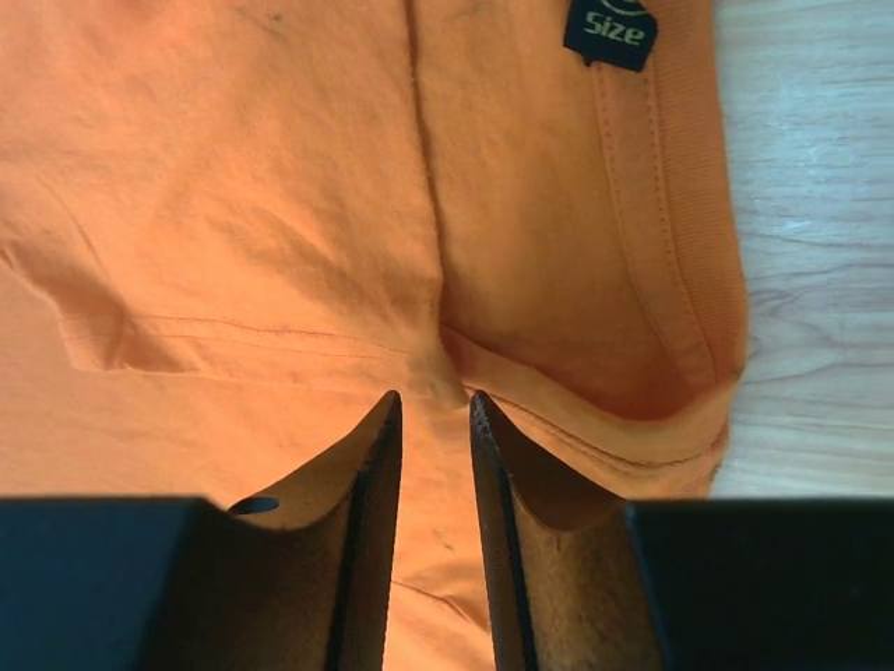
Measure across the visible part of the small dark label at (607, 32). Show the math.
Real size ≈ 1.6 cm
Endpoints: (565, 27), (656, 38)
Size in the image = √((656 - 565)² + (38 - 27)²) = 92 px
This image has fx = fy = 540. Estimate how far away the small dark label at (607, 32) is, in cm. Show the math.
Distance = focal length × real size / size in the image = 540 × 1.6 / 92 = 9.4 cm
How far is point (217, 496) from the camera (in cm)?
24.2
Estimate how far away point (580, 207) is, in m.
0.120
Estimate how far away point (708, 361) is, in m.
0.122
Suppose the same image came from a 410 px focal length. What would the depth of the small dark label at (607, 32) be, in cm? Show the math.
Distance = focal length × real size / size in the image = 410 × 1.6 / 92 = 7.1 cm
